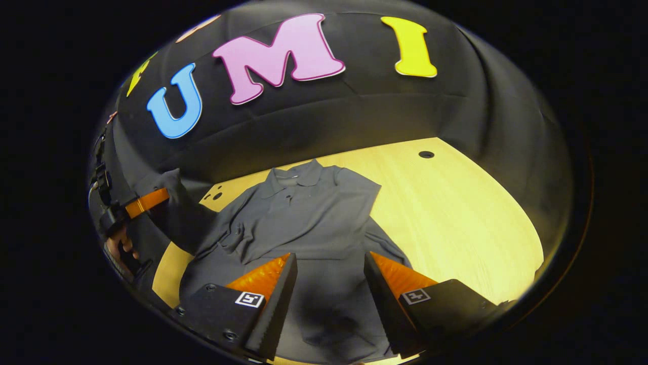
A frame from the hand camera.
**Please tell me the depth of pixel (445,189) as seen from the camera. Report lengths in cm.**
Approximately 31.1 cm

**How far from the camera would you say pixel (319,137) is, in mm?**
Approximately 542 mm

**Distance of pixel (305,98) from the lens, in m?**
Approximately 0.416 m

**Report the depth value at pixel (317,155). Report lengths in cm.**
Approximately 60.8 cm

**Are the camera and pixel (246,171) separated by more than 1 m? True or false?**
False

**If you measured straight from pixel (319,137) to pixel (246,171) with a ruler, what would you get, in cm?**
Approximately 36.5 cm

